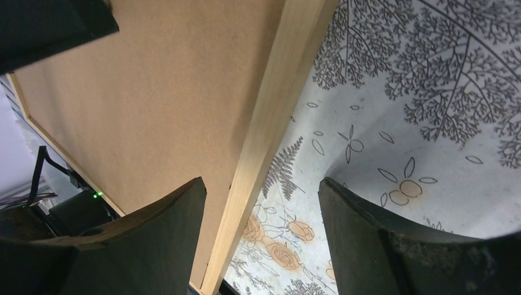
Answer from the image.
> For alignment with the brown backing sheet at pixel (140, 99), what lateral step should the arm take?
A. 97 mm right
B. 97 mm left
B. 97 mm left
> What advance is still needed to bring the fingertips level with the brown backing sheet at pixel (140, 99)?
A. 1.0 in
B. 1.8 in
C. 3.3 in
C. 3.3 in
